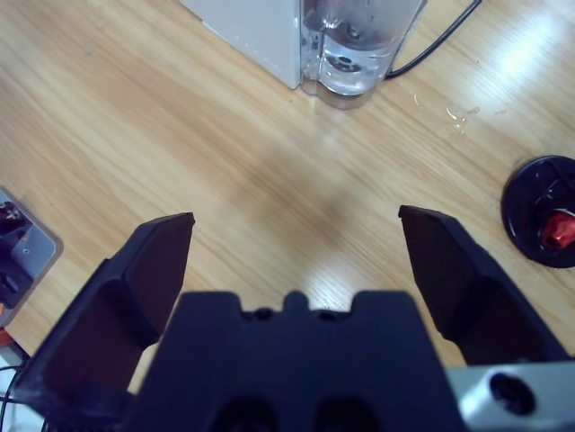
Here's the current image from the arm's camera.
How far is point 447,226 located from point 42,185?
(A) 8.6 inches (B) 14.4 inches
B
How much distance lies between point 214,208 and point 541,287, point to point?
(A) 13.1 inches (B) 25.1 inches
A
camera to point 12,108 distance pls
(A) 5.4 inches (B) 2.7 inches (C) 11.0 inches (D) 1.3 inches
C
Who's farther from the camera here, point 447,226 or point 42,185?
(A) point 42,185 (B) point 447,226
A
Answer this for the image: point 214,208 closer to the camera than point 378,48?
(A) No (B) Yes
A
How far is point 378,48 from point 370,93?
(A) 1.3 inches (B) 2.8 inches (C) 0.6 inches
B
